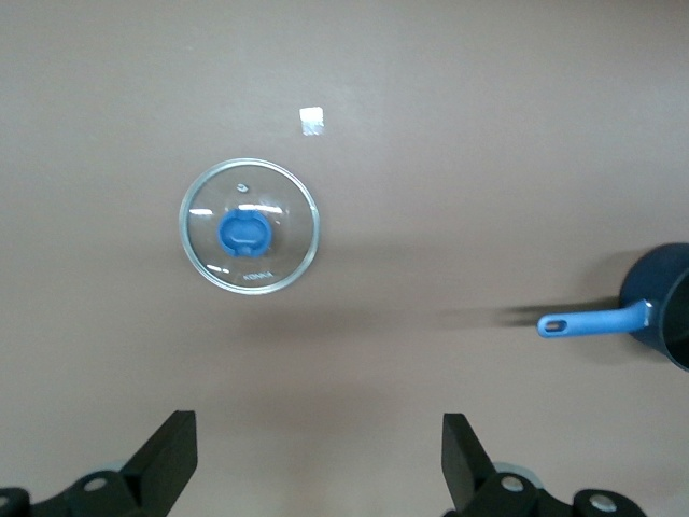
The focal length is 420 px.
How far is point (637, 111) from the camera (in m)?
0.543
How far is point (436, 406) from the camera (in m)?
0.610
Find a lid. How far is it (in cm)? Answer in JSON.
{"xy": [250, 223], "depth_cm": 49.0}
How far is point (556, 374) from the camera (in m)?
0.618
